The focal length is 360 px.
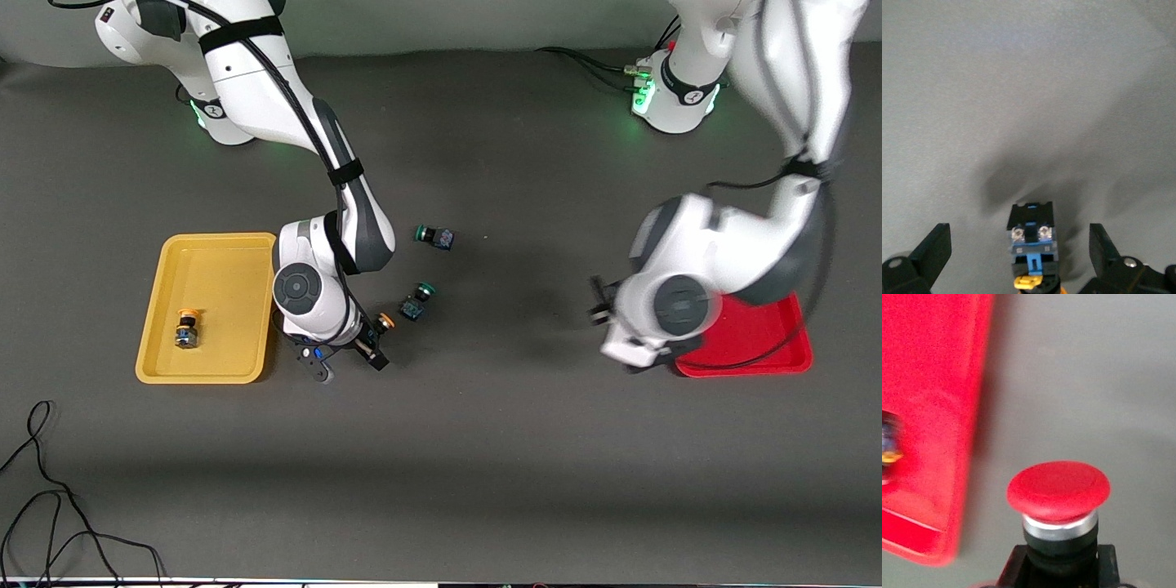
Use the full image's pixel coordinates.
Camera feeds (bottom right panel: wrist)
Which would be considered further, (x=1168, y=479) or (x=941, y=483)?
(x=941, y=483)

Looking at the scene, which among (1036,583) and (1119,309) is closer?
(1036,583)

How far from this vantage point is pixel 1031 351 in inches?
11.14

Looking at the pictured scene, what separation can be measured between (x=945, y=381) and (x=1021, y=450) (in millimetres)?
88

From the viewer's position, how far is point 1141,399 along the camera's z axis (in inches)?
10.48

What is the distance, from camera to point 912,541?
1.324 feet

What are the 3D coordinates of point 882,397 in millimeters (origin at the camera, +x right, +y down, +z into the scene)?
(-133, -40, 357)

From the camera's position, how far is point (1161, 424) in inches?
10.56

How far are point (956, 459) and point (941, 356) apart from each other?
94 millimetres

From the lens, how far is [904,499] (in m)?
0.407

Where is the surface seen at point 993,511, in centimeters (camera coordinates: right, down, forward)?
(-3.3, 7.0, 36.8)

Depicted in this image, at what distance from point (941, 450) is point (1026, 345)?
138 millimetres

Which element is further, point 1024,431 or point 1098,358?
point 1024,431

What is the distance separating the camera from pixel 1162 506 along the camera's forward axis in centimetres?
29.7

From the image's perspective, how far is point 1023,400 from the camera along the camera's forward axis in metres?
0.303

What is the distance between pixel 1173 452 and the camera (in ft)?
0.898

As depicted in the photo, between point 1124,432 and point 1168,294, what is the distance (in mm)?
106

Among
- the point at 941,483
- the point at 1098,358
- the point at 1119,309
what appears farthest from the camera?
the point at 941,483

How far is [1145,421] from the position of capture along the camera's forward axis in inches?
10.71

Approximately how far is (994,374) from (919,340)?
0.070 metres

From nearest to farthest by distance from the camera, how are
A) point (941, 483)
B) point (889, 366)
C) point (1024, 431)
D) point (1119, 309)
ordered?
point (1119, 309) → point (1024, 431) → point (889, 366) → point (941, 483)

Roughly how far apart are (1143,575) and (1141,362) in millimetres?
206

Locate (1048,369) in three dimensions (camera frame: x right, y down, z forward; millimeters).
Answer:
(16, -56, 284)
